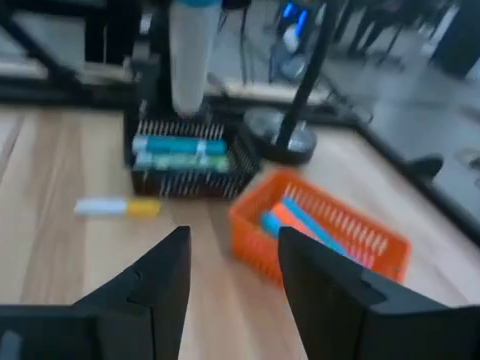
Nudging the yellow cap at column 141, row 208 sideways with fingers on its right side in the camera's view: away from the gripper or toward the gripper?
Away from the gripper.
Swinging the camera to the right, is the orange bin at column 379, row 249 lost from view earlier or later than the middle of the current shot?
Later.
